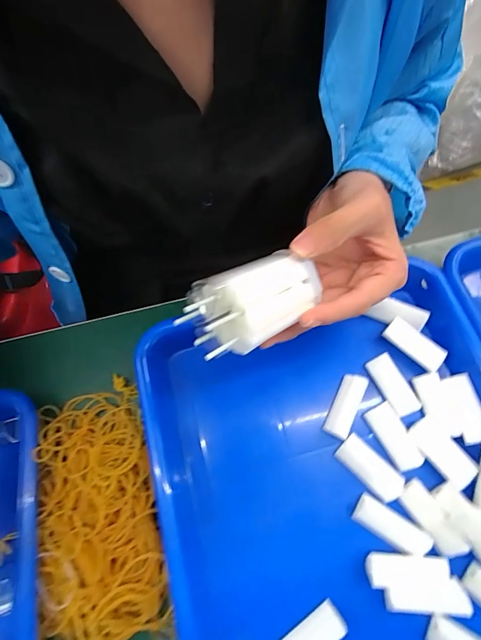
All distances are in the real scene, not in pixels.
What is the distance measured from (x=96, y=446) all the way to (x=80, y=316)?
165mm

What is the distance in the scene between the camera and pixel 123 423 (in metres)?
0.273

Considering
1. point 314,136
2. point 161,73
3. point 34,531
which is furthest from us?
point 34,531

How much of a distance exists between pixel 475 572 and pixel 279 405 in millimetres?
158

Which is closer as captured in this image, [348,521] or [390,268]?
[390,268]

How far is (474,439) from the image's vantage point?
0.791 ft

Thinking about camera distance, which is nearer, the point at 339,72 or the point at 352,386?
the point at 339,72

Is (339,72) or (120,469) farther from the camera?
(120,469)

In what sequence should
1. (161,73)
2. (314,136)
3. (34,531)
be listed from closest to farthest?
(161,73) < (314,136) < (34,531)

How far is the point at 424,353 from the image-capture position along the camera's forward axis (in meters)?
0.265

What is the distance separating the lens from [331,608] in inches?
8.66

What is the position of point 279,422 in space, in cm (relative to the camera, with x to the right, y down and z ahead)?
(3.1, 8.0, 27.3)

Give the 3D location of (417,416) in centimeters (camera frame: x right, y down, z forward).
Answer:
(13.4, 7.3, 26.6)

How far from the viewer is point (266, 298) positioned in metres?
0.171

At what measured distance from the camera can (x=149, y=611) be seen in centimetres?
23.0

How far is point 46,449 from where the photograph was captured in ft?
0.843

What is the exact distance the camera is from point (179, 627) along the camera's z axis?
0.208m

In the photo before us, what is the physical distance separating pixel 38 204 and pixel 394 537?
1.072 feet

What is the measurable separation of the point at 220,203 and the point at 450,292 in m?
0.187

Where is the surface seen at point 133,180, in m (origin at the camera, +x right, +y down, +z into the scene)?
(-0.065, -0.085, 0.213)

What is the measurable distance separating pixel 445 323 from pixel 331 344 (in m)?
0.085

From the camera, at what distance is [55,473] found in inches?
10.04

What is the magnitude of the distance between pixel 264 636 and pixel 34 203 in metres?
0.322
